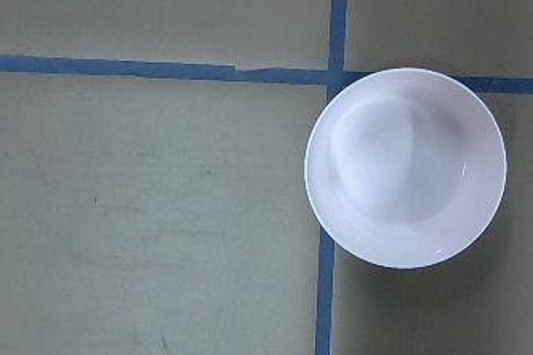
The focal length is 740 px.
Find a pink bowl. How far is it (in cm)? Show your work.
Pixel: (405, 167)
Endpoints: (304, 168), (508, 168)
Size in pixels = 508 − 304 = 204 px
True size ≈ 12.0 cm
Depth = focal length × true size / size in pixels = 740 × 12.0 / 204 = 43.5 cm
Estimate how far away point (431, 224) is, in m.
0.48
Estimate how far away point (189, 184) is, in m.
0.48
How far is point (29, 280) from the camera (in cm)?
48.9
